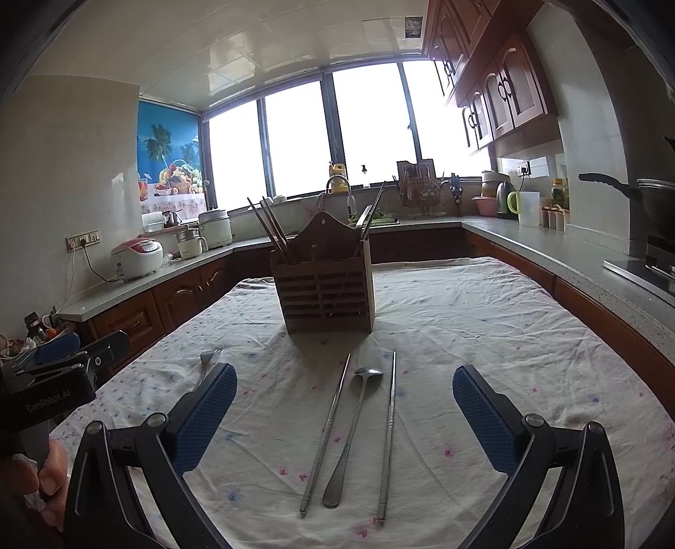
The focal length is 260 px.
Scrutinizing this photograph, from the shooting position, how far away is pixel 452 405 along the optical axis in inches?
8.59

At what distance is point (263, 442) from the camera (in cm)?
20.5

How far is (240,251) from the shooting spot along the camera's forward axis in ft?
5.262

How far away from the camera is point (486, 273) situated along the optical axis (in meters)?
0.564

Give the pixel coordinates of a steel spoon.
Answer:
(352, 427)

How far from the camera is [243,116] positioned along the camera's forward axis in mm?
2001

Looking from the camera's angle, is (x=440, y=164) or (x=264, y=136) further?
(x=264, y=136)

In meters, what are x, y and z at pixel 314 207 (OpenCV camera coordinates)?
(-0.224, -0.641, 1.954)

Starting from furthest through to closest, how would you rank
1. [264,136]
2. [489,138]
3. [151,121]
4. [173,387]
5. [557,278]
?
[264,136], [151,121], [489,138], [557,278], [173,387]

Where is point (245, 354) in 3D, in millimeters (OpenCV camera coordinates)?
(-149, 98, 369)

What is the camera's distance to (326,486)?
0.157 meters

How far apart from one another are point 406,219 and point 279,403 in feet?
5.070

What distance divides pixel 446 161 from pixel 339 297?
1.985 meters

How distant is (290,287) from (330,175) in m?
1.723

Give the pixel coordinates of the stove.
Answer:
[641, 278]

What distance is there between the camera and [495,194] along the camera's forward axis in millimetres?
1374

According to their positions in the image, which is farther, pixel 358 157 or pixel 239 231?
pixel 239 231

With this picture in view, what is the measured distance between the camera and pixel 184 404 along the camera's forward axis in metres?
0.072

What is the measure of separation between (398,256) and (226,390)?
1.396 meters
